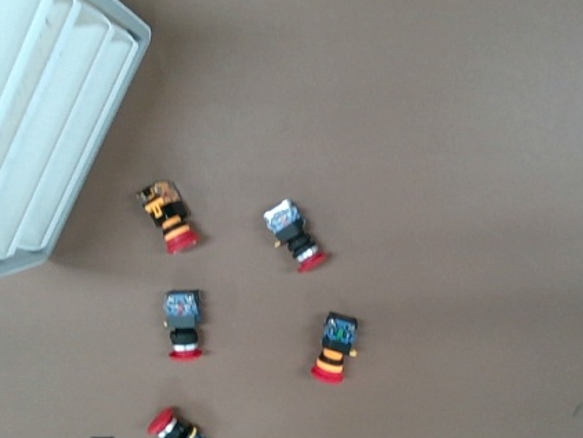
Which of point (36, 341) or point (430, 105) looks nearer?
point (430, 105)

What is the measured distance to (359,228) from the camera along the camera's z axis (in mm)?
608

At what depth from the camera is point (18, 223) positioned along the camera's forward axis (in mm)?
535

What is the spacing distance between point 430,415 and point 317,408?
5.40 inches

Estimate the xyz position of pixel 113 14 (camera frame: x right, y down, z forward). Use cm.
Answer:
(-16.1, -18.5, 51.0)

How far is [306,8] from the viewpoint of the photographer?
0.59m

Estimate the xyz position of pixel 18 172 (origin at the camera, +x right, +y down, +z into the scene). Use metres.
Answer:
(-0.246, -0.041, 0.494)

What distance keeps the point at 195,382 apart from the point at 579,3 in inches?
23.64

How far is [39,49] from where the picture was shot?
0.43 meters

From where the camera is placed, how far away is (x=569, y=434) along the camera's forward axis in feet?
2.02

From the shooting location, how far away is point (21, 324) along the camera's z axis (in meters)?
0.64

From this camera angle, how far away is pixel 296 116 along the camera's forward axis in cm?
60.2

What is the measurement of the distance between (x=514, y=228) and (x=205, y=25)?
0.41 m

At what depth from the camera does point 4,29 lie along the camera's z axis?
381mm

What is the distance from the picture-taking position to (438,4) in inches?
22.97

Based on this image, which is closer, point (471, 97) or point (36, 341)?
point (471, 97)

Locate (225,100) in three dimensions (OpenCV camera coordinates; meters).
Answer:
(-0.072, -0.129, 0.605)

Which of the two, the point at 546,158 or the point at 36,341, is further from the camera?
the point at 36,341

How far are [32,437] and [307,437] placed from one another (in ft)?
1.13

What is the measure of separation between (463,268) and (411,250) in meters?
0.06

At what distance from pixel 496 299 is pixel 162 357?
1.314 feet
